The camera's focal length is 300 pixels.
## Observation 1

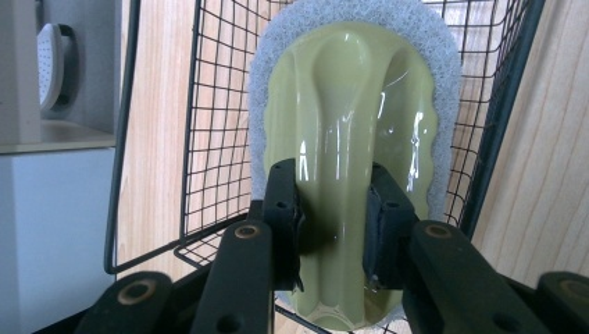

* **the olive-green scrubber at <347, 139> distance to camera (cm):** 8.3
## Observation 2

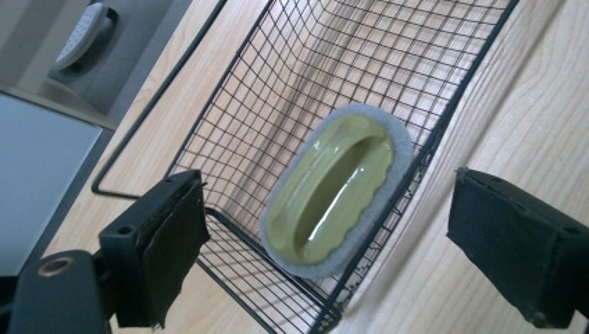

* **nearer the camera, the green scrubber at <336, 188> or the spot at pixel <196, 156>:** green scrubber at <336, 188>
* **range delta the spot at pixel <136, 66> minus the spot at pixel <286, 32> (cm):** 104.9
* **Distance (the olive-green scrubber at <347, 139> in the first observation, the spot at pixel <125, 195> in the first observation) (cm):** 34.0
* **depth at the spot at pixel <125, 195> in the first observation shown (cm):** 34.8
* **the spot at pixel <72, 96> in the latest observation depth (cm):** 135.2
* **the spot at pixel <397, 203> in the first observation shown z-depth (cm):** 7.8
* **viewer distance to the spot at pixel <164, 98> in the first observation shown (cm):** 29.4
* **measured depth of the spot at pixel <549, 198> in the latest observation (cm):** 18.5
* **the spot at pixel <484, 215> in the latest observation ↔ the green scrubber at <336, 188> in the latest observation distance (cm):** 12.1
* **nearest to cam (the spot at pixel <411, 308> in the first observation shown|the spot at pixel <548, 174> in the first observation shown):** spot at pixel <411, 308> in the first observation shown
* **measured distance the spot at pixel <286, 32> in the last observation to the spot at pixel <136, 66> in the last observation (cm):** 130.1
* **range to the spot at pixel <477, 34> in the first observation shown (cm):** 16.3
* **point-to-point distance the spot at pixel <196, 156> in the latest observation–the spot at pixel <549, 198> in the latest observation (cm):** 28.7
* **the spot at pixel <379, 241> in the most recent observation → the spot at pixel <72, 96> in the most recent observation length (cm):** 159.6
